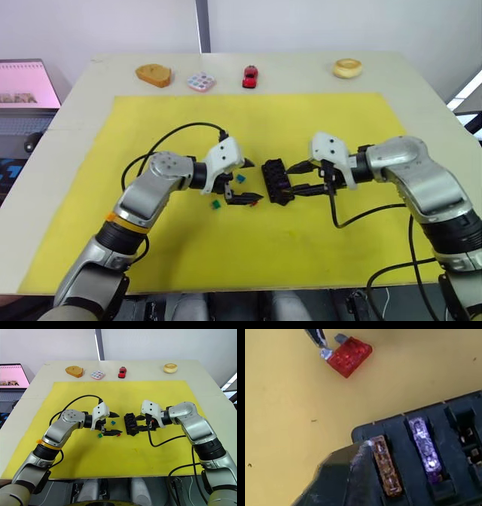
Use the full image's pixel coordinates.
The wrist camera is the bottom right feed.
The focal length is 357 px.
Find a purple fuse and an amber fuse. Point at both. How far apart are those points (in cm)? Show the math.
Purple fuse: at (425, 450), depth ≈ 12.3 cm
Amber fuse: at (386, 465), depth ≈ 12.1 cm
Offset across the image ≈ 1.4 cm
Depth offset = 12.3 - 12.1 = 0.2 cm
Distance = √(offset across the image² + depth offset²) = √(1.4² + 0.2²) = 1.4 cm
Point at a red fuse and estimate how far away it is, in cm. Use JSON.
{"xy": [349, 356], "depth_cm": 16.2}
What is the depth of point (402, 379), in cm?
16.2
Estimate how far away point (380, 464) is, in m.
0.121
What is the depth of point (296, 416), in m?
0.152
